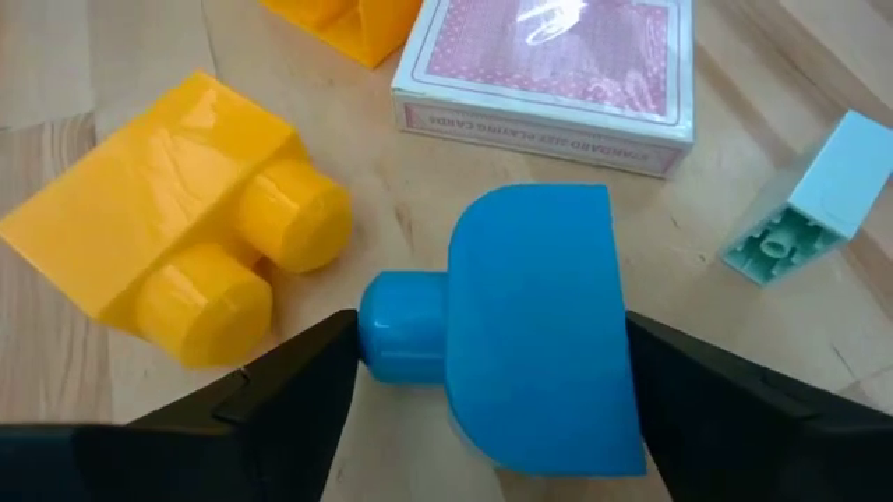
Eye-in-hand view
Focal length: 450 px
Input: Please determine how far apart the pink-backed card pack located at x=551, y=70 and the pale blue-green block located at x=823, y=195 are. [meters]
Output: approx. 0.080 m
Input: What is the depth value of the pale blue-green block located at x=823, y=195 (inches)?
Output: approx. 4.2 in
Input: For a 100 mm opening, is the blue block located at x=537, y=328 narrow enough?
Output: yes
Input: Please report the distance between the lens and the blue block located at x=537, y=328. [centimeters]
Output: approx. 9.2 cm
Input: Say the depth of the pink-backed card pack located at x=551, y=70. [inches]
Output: approx. 5.6 in
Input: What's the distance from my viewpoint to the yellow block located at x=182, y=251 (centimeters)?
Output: approx. 10.5 cm
